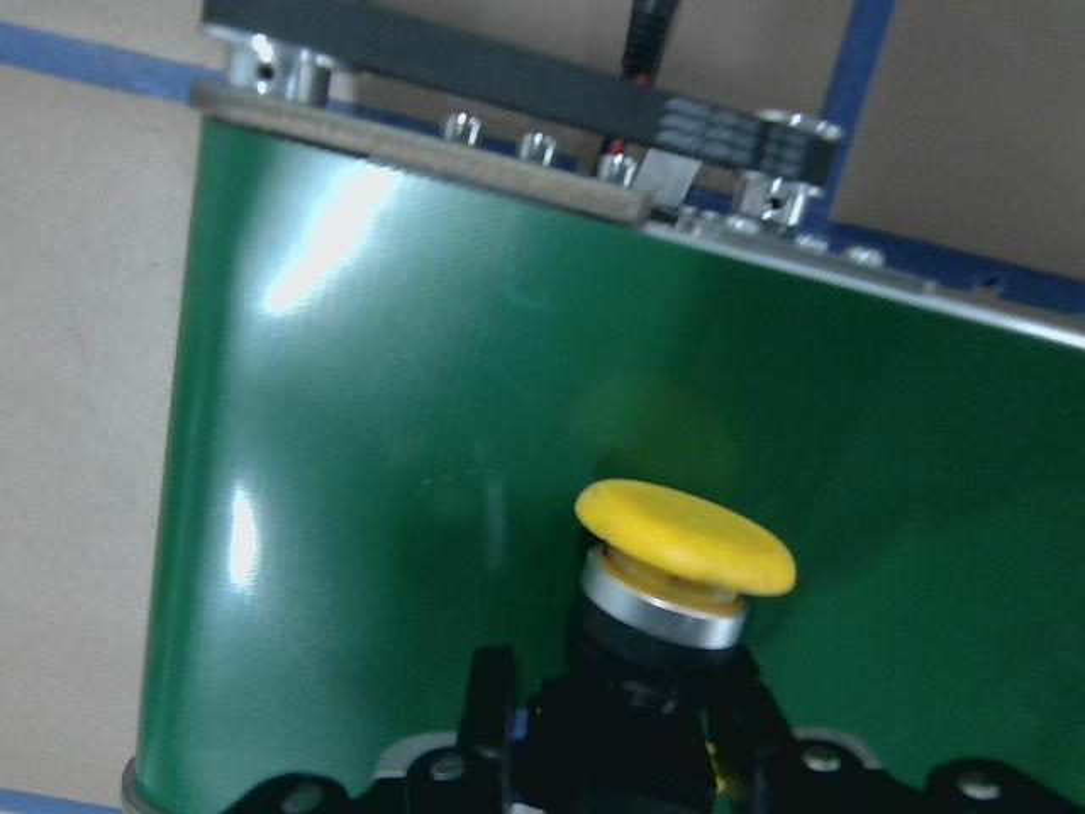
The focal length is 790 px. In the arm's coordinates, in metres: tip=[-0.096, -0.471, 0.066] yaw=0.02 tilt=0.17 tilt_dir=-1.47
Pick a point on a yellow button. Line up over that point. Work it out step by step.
Yellow button: pixel (684, 535)
Going straight down, the gripper lands at: (606, 677)
Error right in the picture ≈ 0.013 m
Error up in the picture ≈ 0.041 m
Picture right, in the arm's axes = (cos(yaw), sin(yaw)) = (cos(0.02), sin(0.02)) = (1.000, 0.020)
Picture up, in the arm's axes = (-sin(yaw), cos(yaw)) = (-0.020, 1.000)
Move = error right · picture right + error up · picture up = 0.013 · (1.000, 0.020) + 0.041 · (-0.020, 1.000) = (0.012, 0.041) m
Target = tip + move = (-0.096, -0.471) + (0.012, 0.041) = (-0.084, -0.430) m
Length of the move = √(0.012² + 0.041²) = 0.043 m
Lined up before moving (within 0.02 m)? 0.043 ≥ 0.02, so no
